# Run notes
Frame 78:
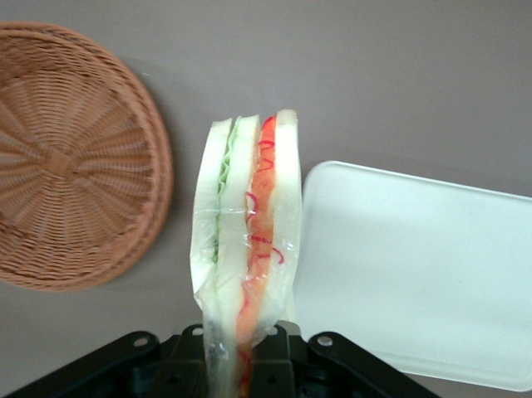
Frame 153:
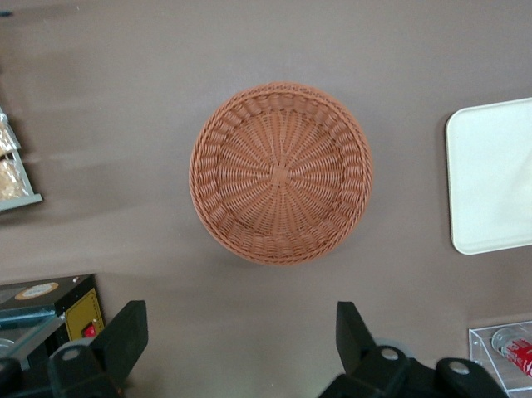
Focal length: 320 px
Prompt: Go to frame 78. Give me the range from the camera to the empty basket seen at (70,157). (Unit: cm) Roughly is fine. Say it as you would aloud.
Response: thirty-nine centimetres

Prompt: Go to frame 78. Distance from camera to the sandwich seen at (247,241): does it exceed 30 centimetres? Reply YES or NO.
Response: NO

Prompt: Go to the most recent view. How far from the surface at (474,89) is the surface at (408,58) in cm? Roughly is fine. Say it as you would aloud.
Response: thirteen centimetres

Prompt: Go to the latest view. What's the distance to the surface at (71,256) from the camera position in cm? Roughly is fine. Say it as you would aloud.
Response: fifty-nine centimetres

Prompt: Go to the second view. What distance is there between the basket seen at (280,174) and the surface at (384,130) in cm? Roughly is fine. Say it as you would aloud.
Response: twenty centimetres

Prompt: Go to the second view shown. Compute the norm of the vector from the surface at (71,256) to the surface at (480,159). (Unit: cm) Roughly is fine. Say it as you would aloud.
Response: seventy-six centimetres

